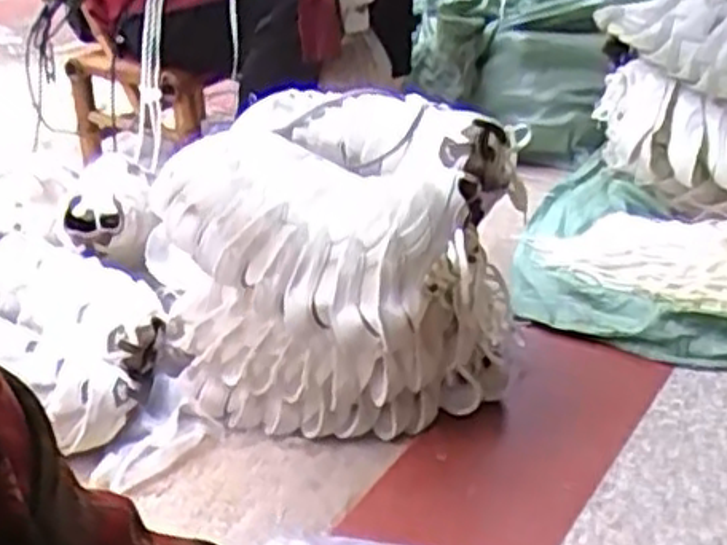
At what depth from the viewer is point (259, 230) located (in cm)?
112.9

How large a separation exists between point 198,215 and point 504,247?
0.653 metres

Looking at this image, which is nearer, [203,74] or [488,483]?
[488,483]

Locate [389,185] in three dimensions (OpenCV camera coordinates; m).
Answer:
(0.031, -0.102, 1.127)

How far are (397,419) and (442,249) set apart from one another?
277 millimetres

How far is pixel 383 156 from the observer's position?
121.2 centimetres

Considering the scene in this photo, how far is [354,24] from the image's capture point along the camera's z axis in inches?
68.56

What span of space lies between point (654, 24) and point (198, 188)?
2.813 feet

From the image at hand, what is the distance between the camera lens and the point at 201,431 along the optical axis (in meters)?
1.259

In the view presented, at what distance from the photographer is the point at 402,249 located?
1079 millimetres

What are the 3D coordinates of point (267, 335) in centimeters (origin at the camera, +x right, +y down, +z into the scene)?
(-12.0, 7.8, 118.5)

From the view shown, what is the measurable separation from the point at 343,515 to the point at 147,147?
1038 millimetres

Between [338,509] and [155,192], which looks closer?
[338,509]

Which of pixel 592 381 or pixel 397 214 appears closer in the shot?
pixel 397 214

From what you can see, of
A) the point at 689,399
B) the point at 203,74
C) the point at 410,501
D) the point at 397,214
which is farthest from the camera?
the point at 203,74

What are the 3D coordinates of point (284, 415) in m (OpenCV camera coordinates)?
(-0.103, 0.186, 1.246)

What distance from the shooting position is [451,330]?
48.94 inches

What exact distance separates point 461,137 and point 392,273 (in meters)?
0.208

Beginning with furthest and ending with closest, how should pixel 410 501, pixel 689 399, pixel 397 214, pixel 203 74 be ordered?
pixel 203 74, pixel 689 399, pixel 410 501, pixel 397 214

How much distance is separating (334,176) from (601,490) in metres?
0.508

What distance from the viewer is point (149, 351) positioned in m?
1.286

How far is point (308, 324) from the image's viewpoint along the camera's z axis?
1.126 metres

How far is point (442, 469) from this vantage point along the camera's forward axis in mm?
1229
